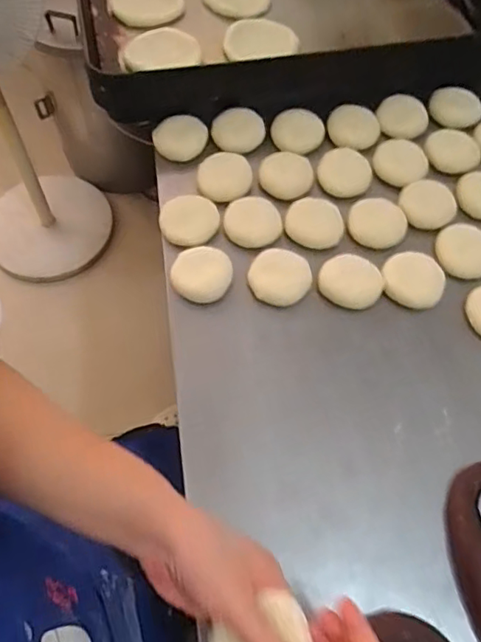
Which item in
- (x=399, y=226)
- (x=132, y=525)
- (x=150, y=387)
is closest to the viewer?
(x=132, y=525)

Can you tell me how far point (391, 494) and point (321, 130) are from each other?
0.443m

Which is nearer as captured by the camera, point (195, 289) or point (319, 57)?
point (195, 289)

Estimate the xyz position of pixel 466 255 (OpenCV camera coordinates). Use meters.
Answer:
(0.268, -0.079, 0.659)

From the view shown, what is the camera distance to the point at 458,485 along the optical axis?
539 millimetres

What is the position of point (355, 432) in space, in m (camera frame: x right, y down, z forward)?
(0.115, 0.110, 0.569)

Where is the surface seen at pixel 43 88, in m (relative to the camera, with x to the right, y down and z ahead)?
(-0.488, -0.575, 1.312)

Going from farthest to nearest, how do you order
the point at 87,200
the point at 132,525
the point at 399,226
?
the point at 87,200, the point at 399,226, the point at 132,525

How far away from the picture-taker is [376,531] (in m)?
0.526

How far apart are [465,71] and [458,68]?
0.051 feet

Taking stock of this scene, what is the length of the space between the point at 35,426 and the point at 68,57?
109.4 centimetres

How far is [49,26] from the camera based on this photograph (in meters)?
1.186

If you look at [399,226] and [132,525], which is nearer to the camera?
[132,525]

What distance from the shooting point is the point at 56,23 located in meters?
1.174

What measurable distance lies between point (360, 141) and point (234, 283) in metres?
0.288

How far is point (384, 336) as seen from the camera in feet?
1.993

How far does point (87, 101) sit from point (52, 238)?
1.316ft

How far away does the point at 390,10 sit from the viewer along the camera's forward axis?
83.3cm

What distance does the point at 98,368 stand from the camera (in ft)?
4.586

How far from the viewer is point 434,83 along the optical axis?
769 mm

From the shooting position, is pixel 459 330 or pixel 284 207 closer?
pixel 459 330

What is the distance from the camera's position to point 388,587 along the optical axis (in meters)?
0.506

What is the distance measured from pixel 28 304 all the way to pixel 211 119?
3.057 feet
